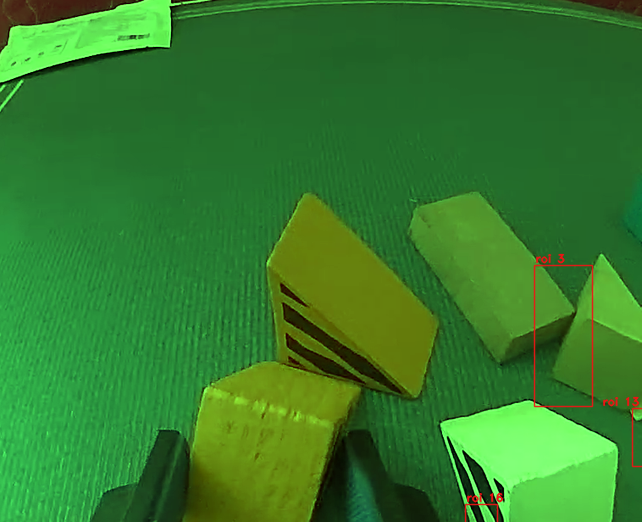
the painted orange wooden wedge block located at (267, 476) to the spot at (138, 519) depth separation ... 28 mm
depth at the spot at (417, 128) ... 241 mm
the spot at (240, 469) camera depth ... 108 mm
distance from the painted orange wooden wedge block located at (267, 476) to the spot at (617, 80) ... 335 mm
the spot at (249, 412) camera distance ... 110 mm
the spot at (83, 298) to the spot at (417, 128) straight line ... 166 mm
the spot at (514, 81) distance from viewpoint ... 283 mm
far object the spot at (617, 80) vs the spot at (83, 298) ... the spot at (617, 80)
